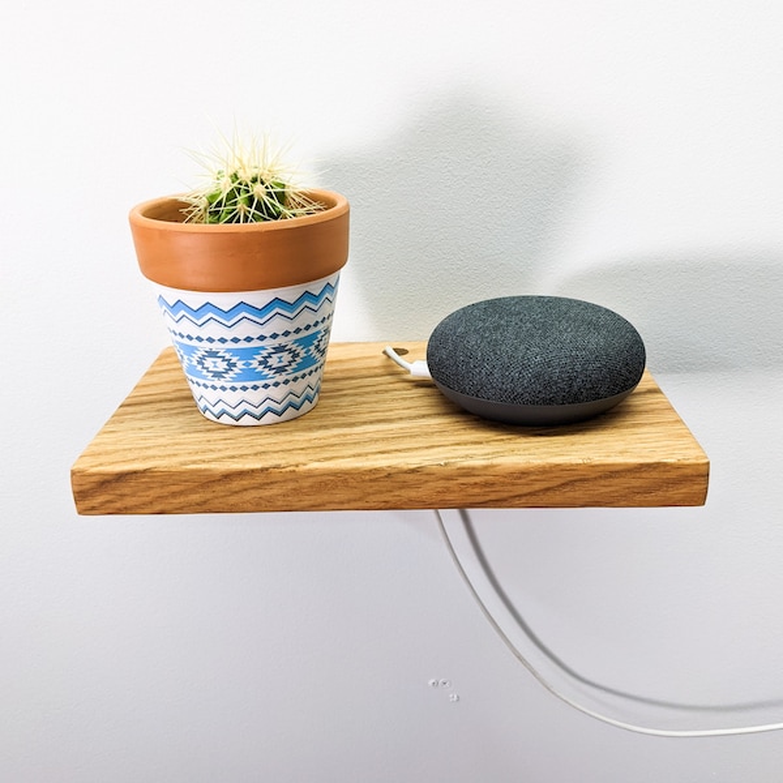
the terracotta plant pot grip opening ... 10.8 cm
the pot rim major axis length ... 9.8 cm
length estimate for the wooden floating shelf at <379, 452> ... 26.8 cm
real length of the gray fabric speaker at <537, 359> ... 9.6 cm
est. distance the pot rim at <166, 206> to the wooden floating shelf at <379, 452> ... 15.2 cm
